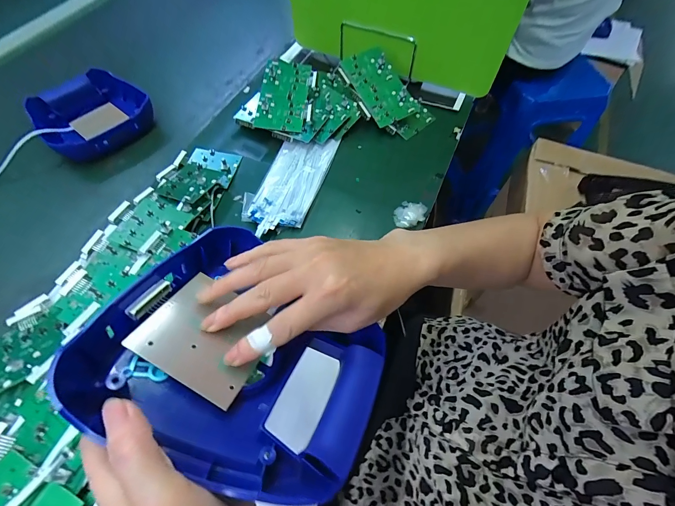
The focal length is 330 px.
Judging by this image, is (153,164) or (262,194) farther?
(153,164)

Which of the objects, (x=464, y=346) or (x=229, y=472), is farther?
(x=464, y=346)

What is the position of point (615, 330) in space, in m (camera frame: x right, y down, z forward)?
(0.205, 0.058, 0.244)

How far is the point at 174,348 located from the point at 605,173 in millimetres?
811

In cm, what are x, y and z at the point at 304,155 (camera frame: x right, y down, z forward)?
(-5.4, -16.2, 54.5)

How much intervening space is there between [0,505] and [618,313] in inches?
19.52

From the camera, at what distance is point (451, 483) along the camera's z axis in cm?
29.3

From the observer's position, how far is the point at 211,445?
204 millimetres

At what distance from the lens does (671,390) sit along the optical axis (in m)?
0.187

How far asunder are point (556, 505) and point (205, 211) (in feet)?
1.614

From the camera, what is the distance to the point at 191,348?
8.87 inches

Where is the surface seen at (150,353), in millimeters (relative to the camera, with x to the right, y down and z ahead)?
(-122, 66, 215)

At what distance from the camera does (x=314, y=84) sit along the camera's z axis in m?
0.595

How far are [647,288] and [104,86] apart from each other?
0.828 metres

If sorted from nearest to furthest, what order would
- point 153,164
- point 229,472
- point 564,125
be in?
point 229,472
point 153,164
point 564,125

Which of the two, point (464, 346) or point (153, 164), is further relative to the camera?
point (153, 164)

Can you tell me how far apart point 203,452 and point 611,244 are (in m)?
0.325

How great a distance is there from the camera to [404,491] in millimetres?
377

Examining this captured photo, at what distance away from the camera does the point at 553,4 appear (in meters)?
0.797

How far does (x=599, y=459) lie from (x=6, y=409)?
51.2cm

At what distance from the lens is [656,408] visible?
189 mm

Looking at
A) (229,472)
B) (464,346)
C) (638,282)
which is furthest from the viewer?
(464,346)

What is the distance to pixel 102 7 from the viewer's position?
793 millimetres
